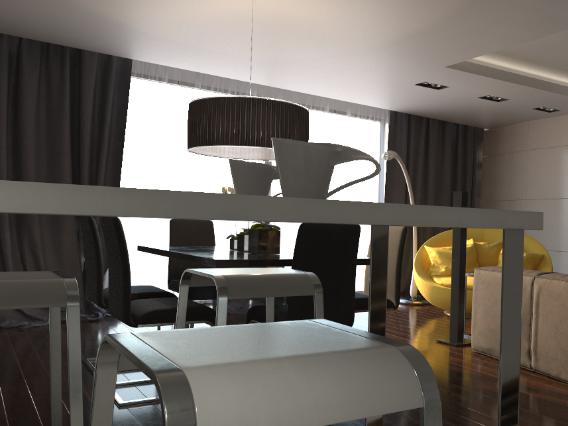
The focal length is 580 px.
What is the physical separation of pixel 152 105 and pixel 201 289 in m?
2.76

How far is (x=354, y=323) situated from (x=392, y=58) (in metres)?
2.54

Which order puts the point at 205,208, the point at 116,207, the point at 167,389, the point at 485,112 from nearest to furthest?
the point at 167,389 → the point at 116,207 → the point at 205,208 → the point at 485,112

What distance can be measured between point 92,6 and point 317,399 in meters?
4.42

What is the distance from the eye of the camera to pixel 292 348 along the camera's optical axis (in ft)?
2.40

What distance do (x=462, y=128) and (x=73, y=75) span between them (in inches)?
213

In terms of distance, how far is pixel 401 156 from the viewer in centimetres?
792

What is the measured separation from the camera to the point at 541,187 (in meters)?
7.67

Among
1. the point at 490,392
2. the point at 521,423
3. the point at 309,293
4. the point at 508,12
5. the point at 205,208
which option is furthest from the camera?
the point at 508,12

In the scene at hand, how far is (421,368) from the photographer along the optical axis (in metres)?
0.72

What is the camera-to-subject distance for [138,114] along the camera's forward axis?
248 inches

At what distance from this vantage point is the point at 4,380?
353cm

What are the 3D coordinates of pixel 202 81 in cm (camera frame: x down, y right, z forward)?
(-149, -91, 677)

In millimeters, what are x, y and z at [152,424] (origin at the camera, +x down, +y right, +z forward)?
(987, -608, 2780)

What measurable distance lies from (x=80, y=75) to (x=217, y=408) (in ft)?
18.9

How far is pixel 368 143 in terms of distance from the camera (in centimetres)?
812

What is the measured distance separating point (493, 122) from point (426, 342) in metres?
4.50

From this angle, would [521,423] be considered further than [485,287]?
No

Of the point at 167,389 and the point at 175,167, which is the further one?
the point at 175,167

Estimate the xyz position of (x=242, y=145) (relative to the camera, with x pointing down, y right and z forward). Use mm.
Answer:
(-408, -243, 3573)

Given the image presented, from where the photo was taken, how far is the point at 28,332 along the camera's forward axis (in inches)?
195

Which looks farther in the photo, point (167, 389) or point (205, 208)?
point (205, 208)

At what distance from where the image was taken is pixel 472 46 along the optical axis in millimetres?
4818
